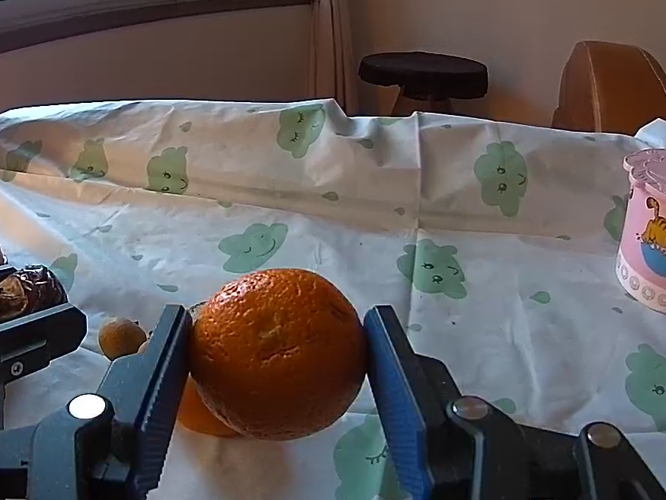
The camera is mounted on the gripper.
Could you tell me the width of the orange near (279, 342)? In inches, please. about 1.7 inches
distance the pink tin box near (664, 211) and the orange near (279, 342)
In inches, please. about 10.0 inches
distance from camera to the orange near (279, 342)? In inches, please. about 4.0 inches
